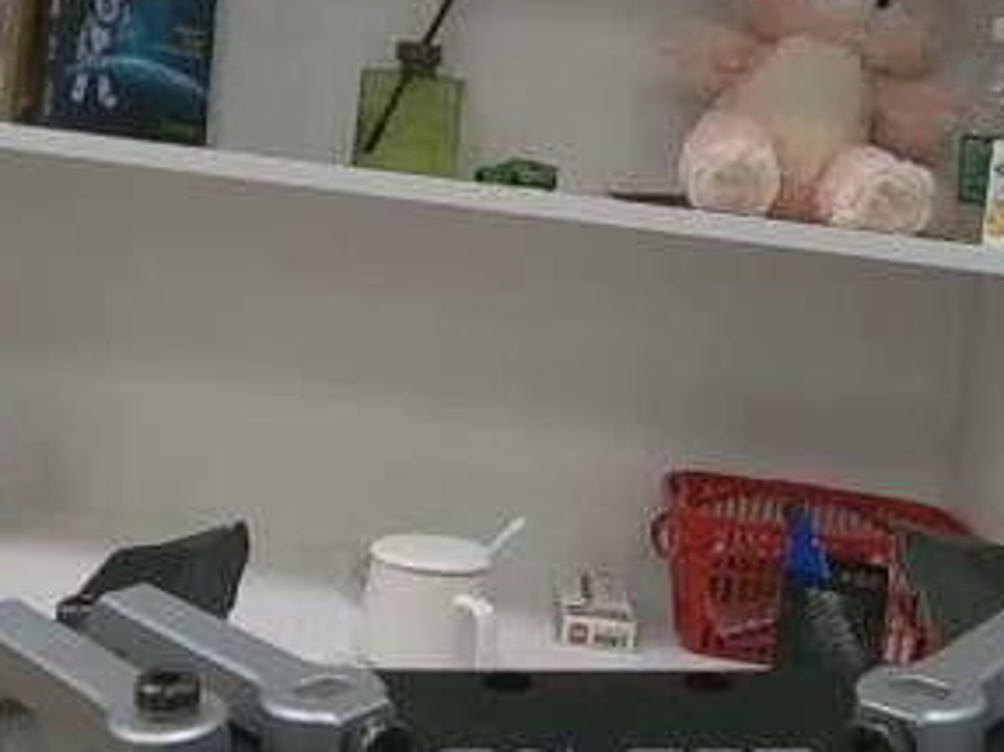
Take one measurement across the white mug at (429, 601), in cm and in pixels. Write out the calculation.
Real size ≈ 8.4 cm
Edges: (365, 601), (488, 601)
Apparent size = 488 - 365 = 123 px
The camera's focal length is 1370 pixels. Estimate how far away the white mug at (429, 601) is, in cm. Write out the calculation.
Depth = focal length × real size / apparent size = 1370 × 8.4 / 123 = 93.6 cm
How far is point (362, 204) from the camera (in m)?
1.234
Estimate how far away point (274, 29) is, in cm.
123.4
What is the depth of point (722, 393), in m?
1.218
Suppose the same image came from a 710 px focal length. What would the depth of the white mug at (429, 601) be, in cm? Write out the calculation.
Depth = focal length × real size / apparent size = 710 × 8.4 / 123 = 48.5 cm
